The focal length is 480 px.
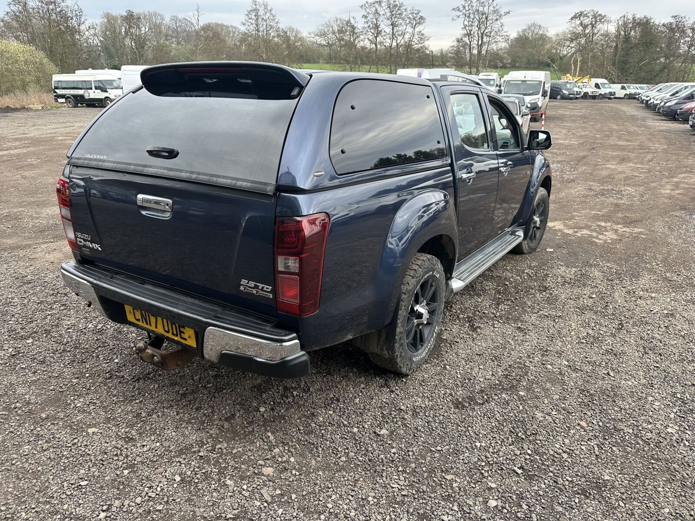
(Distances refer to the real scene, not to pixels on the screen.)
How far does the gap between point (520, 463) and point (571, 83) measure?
161ft

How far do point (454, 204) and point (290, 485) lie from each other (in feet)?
6.97

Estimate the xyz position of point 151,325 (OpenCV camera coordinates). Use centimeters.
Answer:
(-109, 36, 269)

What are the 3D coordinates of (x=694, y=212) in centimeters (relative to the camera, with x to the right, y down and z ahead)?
(561, -78, 780)

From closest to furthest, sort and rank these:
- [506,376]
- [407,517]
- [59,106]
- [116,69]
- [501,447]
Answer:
[407,517] < [501,447] < [506,376] < [59,106] < [116,69]

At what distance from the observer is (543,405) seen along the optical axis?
300 cm

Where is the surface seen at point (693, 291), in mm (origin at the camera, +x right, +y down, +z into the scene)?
(3416, 302, 4758)

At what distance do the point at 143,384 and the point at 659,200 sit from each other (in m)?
8.98

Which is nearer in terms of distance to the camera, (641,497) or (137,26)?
(641,497)

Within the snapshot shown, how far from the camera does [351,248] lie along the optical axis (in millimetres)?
2479

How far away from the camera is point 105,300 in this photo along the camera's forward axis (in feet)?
9.17

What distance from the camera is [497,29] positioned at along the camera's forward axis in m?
52.2

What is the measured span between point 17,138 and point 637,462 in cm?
1910

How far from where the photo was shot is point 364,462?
252 centimetres

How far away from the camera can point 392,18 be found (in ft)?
155

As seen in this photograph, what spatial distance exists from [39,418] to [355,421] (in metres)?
1.81

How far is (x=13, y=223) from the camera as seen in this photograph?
21.9 feet

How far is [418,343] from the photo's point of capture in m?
3.33

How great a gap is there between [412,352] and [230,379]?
4.01 ft

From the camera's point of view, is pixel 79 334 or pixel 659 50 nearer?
pixel 79 334

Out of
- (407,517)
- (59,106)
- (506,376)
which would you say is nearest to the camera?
(407,517)

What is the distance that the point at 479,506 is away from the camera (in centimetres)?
227

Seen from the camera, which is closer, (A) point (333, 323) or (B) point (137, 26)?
(A) point (333, 323)
